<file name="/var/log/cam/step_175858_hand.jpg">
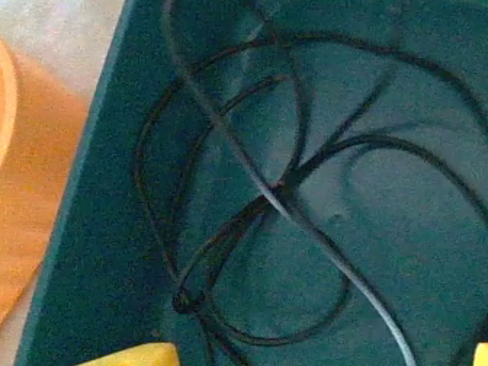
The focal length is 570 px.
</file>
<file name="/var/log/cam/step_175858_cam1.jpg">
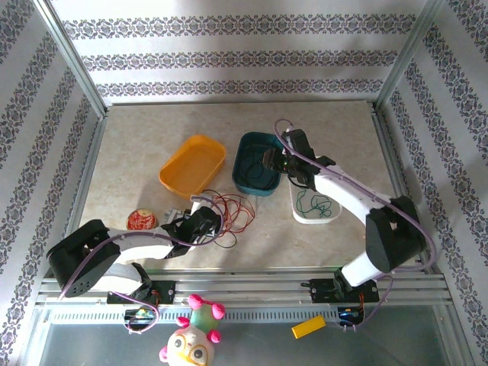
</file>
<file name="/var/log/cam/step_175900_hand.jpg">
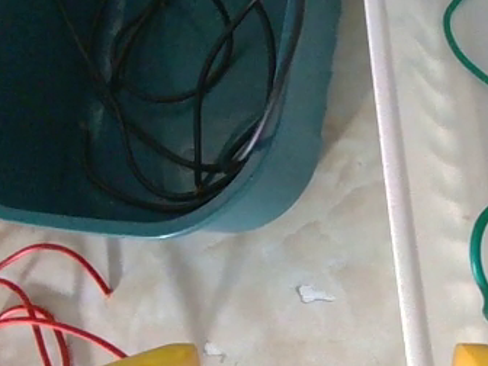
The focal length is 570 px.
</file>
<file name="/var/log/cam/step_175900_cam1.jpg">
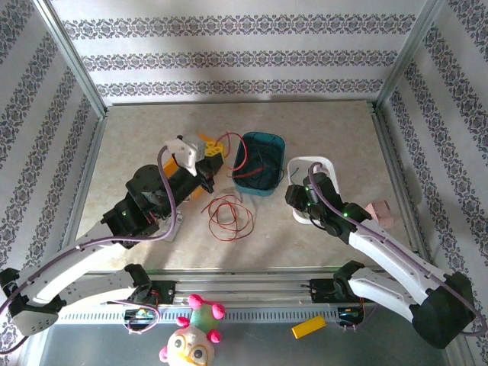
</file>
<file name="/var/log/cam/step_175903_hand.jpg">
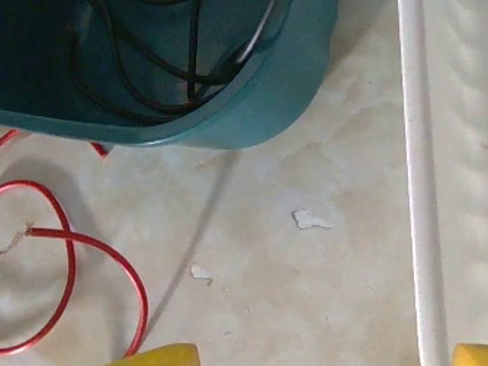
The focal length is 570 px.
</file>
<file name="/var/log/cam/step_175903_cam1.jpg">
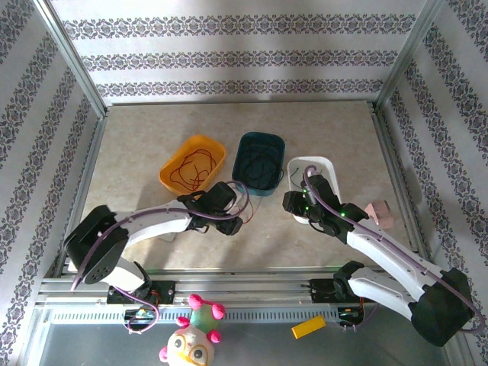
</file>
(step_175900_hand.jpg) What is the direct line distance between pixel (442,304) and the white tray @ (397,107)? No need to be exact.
About 62 mm.
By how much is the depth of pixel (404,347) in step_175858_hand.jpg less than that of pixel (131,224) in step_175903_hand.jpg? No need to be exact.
66 mm.
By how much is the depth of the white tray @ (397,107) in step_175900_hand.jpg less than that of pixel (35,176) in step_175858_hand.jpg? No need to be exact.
90 mm.
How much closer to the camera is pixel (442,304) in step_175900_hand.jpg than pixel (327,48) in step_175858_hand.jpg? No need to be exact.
79 mm.
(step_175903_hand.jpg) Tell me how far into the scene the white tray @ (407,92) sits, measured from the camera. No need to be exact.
About 143 mm.
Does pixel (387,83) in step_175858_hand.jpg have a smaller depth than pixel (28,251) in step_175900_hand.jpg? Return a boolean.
True
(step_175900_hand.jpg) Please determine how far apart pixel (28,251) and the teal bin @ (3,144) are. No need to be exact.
About 74 mm.
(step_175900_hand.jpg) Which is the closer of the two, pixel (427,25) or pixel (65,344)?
Pixel (427,25).
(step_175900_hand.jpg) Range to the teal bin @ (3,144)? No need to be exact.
About 277 mm.
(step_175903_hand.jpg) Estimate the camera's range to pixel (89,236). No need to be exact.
About 273 mm.
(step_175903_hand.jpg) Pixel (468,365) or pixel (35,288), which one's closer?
Pixel (468,365).
